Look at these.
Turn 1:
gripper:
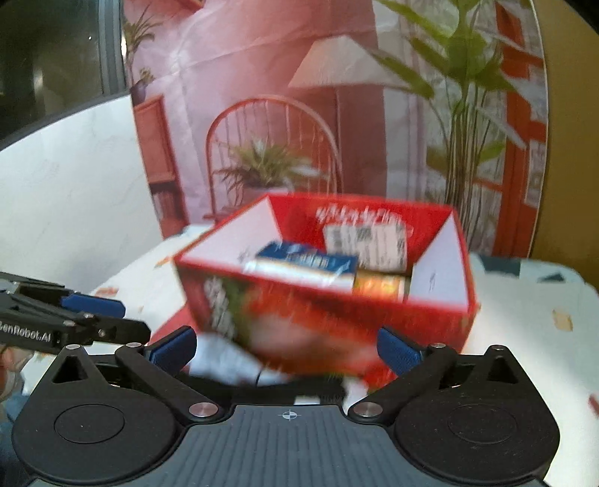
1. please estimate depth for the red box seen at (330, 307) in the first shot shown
0.229m
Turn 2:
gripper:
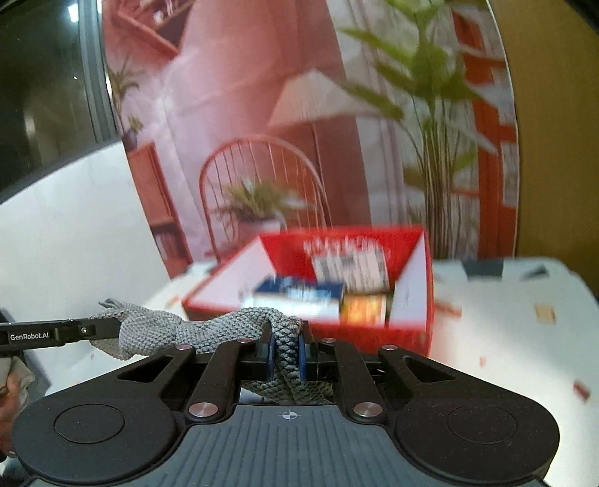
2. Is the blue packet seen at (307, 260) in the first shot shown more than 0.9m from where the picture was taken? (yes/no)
no
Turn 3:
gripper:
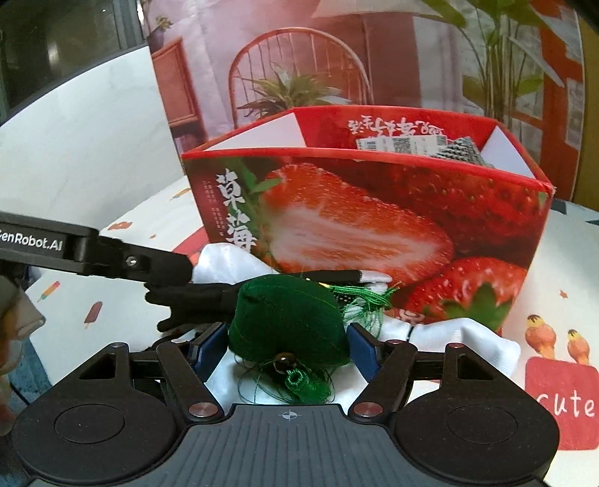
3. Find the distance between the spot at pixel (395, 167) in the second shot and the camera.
0.606m
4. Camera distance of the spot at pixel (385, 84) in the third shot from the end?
0.496m
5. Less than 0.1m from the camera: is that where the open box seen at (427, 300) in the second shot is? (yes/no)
no
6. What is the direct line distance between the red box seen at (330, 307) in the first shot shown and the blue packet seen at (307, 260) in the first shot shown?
0.168m
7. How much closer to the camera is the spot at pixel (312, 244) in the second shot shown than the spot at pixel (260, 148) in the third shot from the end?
0.216m
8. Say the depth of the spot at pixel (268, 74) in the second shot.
0.603m
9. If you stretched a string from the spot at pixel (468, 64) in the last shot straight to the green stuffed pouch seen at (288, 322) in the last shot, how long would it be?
0.614m
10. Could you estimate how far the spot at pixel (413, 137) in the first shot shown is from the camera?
0.532m
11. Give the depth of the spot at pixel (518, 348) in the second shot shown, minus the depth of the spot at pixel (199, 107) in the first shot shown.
-0.441m
